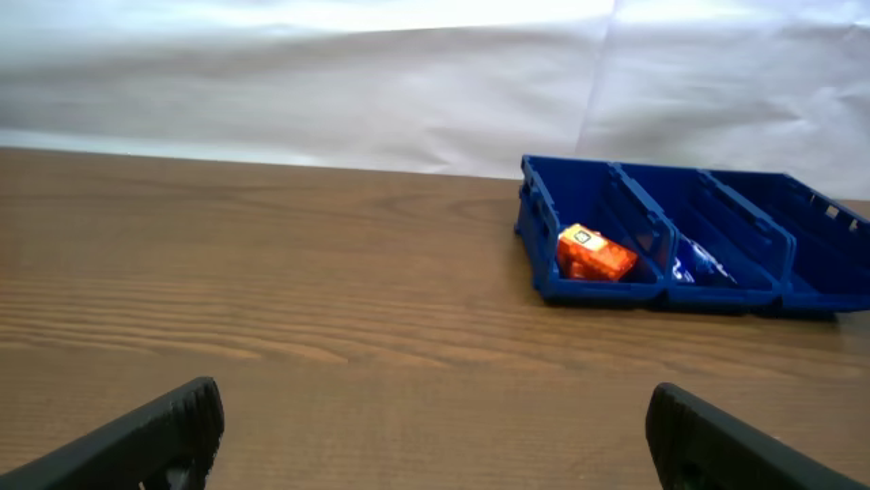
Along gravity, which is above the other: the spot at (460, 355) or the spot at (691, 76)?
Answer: The spot at (691, 76) is higher.
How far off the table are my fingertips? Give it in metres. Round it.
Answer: The drop is 0.16 m.
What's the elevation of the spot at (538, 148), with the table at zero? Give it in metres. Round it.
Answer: It's 0.05 m up.
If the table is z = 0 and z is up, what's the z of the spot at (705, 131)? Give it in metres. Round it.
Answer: Its height is 0.09 m.
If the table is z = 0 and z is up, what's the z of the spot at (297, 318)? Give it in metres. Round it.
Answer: It's 0.00 m up.
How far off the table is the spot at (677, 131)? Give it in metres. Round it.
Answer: It's 0.09 m up.
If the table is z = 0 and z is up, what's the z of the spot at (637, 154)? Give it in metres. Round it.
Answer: Its height is 0.05 m.
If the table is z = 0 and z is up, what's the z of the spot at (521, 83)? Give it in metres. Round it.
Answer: It's 0.13 m up.
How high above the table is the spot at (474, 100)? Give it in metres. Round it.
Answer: It's 0.11 m up.
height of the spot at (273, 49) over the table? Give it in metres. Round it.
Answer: Its height is 0.15 m.
